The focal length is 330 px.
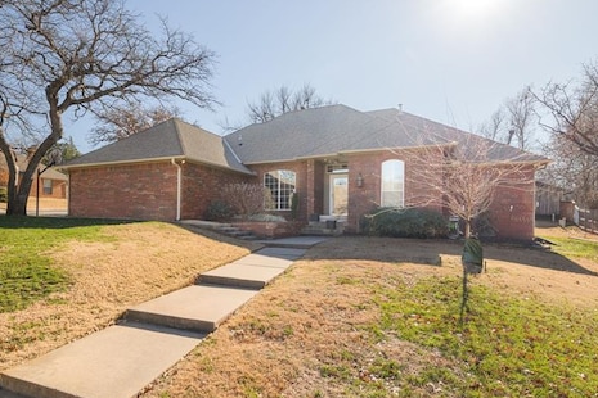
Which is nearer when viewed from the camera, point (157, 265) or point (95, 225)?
point (157, 265)

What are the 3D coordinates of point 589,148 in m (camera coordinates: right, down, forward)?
(11.90, -2.04, 15.40)

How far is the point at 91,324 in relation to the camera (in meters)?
4.27

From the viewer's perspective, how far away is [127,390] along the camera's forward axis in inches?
112

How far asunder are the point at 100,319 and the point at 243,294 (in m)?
2.25

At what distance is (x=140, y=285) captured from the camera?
5651 millimetres

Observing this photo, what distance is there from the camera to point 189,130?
15.3 meters

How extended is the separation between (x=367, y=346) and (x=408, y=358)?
448mm

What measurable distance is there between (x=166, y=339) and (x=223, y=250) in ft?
15.9

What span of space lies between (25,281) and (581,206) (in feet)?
124

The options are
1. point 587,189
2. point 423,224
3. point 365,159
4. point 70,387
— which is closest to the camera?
point 70,387

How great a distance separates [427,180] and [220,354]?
10641 millimetres

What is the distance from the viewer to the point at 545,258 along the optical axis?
35.2 ft

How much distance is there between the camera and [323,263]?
25.0ft

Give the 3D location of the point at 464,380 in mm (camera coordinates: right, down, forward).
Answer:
(1655, 1861, 3516)

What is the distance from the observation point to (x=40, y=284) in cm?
500

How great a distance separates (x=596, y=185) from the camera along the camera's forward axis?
91.7 feet

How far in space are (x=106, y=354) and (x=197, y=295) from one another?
80.2 inches

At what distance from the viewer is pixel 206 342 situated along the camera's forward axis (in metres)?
3.90

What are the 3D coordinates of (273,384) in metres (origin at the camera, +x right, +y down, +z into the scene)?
(-0.27, 1.80, 3.12)

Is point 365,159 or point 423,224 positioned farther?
point 365,159

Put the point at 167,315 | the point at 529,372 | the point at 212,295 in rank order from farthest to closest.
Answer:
the point at 212,295
the point at 167,315
the point at 529,372
